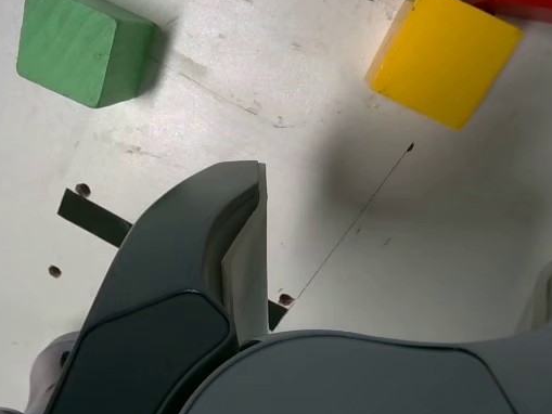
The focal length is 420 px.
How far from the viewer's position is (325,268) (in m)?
0.242

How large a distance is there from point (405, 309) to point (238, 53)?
167 mm

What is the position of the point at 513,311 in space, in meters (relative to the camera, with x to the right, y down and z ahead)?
(0.130, 0.057, 0.237)

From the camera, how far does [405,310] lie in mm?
245

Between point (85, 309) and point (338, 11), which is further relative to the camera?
point (85, 309)

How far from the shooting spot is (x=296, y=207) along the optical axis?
0.759 ft

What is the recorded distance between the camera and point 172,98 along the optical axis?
218mm

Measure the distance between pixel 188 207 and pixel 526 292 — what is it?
0.211 meters

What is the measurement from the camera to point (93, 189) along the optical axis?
24.2cm

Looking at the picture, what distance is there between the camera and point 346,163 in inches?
8.63

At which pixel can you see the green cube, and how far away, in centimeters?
[84,44], 17.4 centimeters

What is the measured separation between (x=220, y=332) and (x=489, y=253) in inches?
7.85

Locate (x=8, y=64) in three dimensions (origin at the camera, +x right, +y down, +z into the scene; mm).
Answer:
(-145, -77, 221)

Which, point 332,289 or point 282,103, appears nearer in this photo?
point 282,103

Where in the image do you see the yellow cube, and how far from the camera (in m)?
(444, 55), 0.162 m

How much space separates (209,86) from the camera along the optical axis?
214 mm

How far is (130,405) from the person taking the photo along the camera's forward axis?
0.193ft

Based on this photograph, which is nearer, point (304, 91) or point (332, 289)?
point (304, 91)

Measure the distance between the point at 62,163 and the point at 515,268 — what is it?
10.09 inches
